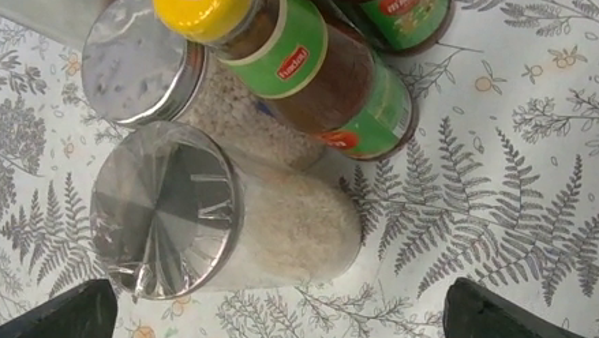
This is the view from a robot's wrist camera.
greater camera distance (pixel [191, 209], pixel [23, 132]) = Pixel [23, 132].
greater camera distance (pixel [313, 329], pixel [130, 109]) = Pixel [313, 329].
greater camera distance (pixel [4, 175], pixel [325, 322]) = Pixel [4, 175].
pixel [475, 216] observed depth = 12.8 inches.
